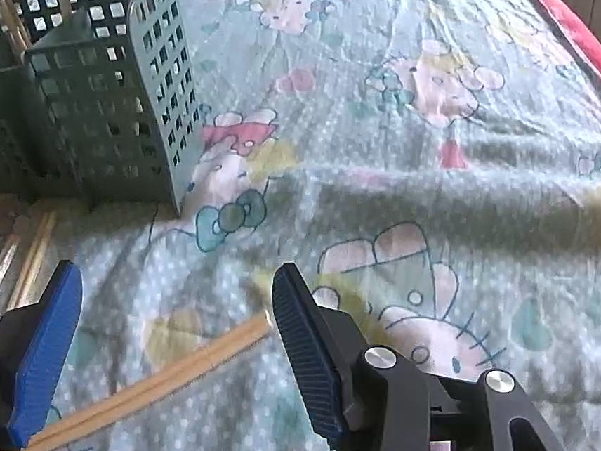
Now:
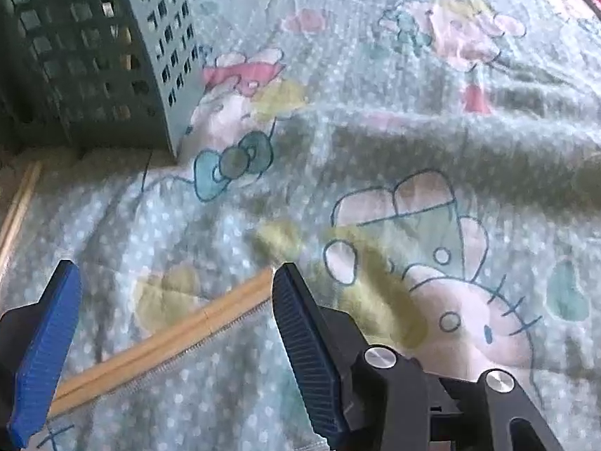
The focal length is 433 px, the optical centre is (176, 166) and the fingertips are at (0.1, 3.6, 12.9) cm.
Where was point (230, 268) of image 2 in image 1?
[228, 311]
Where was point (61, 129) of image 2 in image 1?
[74, 183]
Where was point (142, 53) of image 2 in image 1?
[151, 120]
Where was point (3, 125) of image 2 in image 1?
[18, 177]
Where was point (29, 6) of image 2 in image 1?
[49, 74]
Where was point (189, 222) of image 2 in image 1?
[192, 270]
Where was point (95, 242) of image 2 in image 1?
[108, 288]
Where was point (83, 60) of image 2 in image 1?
[97, 124]
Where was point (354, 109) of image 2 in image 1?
[340, 168]
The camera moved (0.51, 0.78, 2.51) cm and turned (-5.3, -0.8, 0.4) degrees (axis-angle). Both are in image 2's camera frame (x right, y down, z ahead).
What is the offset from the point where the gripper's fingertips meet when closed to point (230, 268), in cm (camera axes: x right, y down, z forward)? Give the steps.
Match in image 1: (228, 311)
Lens distortion: small
Without the rotation = (228, 311) rotated by (5.3, 0.8, -0.4) degrees = (234, 268)
Shift in x = 234 − 230 = 4 px, too small to triangulate
Depth ≈ 16.8 cm
Right of the camera = (x − centre x) × depth / focal length = (230 − 176) × 16.8 / 433 = 2.1 cm
Down from the camera = (y − centre y) × depth / focal length = (268 − 166) × 16.8 / 433 = 4.0 cm
From the fingertips = (right, down, depth) − fingertips = (2.1, 4.0, 16.8) − (0.1, 3.6, 12.9) = (2.0, 0.4, 3.9) cm
Between the fingers? no
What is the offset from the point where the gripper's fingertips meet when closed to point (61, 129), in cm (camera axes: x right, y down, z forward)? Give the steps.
Match in image 1: (74, 183)
Lens distortion: small
Without the rotation = (74, 183) rotated by (5.3, 0.8, -0.4) degrees = (80, 144)
Shift in x = 80 − 61 = 19 px
Pixels from centre = 80 − 176 = -96 px
Depth = (focal length × move right − pixels from centre × move ahead) / shift = (433 × 0.51 − (-96) × 2.51) / 19 = (220.83 − (-240.96)) / 19 = 461.79 / 19 = 24.3 cm
Right of the camera = (x − centre x) × depth / focal length = (61 − 176) × 24.3 / 433 = -6.5 cm
Down from the camera = (y − centre y) × depth / focal length = (129 − 166) × 24.3 / 433 = -2.1 cm
From the fingertips = (right, down, depth) − fingertips = (-6.5, -2.1, 24.3) − (0.1, 3.6, 12.9) = (-6.6, -5.7, 11.4) cm
Between the fingers? no
